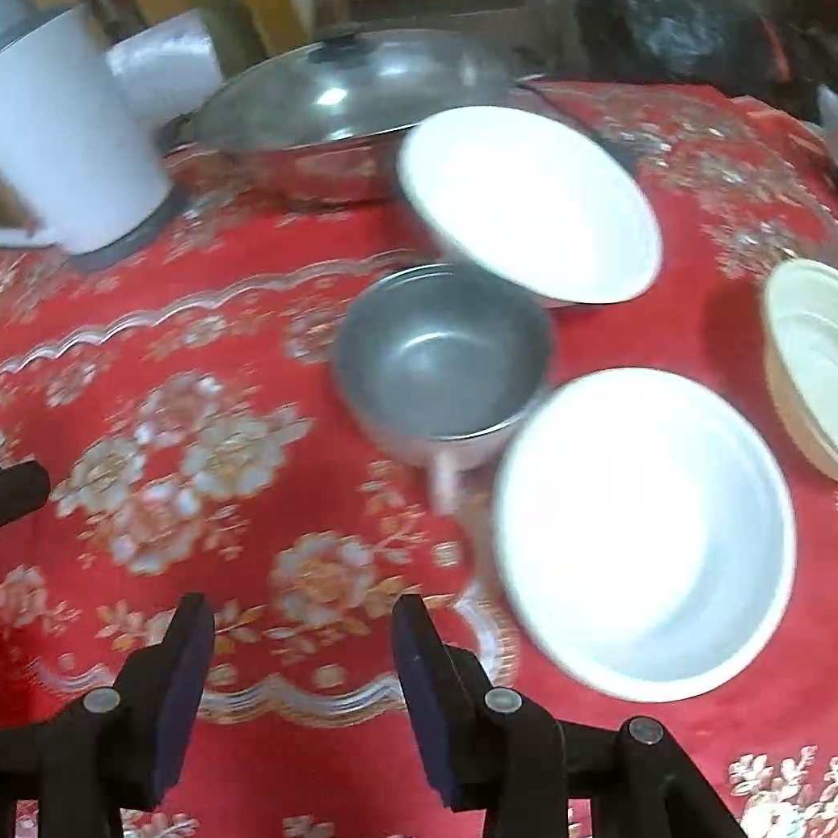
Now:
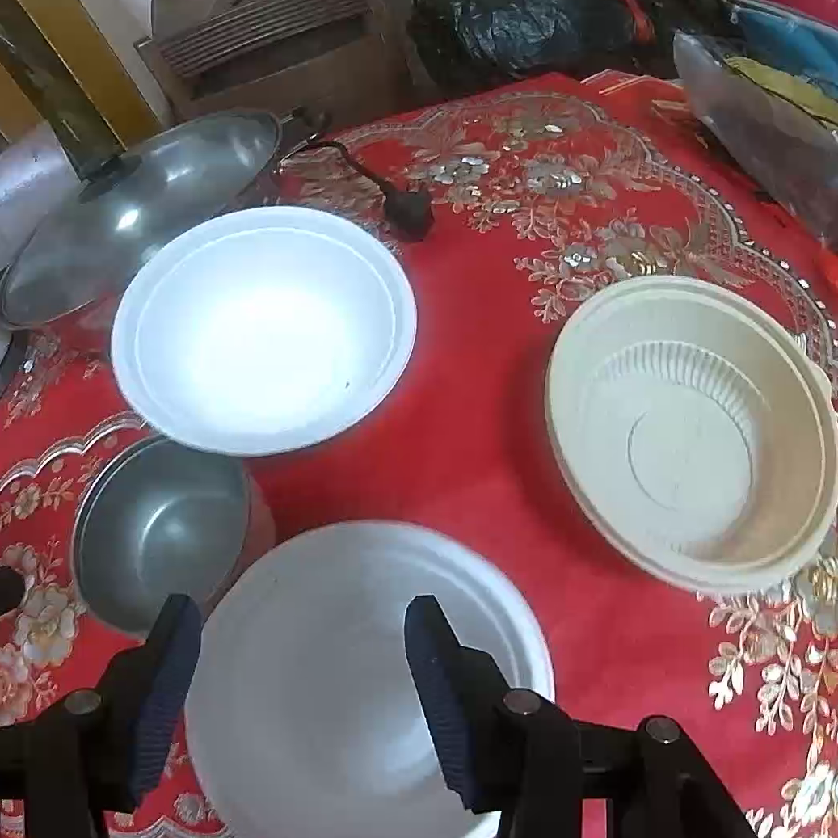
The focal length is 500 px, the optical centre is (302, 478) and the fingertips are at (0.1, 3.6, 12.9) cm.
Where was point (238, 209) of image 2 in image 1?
[495, 107]
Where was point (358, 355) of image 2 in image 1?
[614, 253]
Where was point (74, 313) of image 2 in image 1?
[294, 152]
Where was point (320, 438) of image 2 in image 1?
[603, 301]
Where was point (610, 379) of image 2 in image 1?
[787, 327]
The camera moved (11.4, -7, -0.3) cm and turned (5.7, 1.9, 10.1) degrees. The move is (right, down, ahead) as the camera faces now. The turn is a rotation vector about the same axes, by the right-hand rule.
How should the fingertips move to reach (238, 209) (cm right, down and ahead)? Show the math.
Same point in image 1: (495, 107)
Lens distortion: too large to triangulate
Estimated depth ≈ 27.3 cm
Right of the camera ≈ -3.9 cm
Down from the camera ≈ -16.5 cm
Offset = (right, down, depth) − fingertips = (-3.9, -16.5, 27.3) − (0.1, 3.6, 12.9) = (-4.0, -20.1, 14.4) cm
Would closing now pinch that exact spot? no
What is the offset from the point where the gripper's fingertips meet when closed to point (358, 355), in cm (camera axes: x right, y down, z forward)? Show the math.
Same point in image 1: (614, 253)
Lens distortion: too large to triangulate
Estimated depth ≈ 26.0 cm
Right of the camera ≈ 3.0 cm
Down from the camera ≈ -6.6 cm
Offset = (right, down, depth) − fingertips = (3.0, -6.6, 26.0) − (0.1, 3.6, 12.9) = (2.9, -10.2, 13.1) cm
Would closing now pinch that exact spot? no
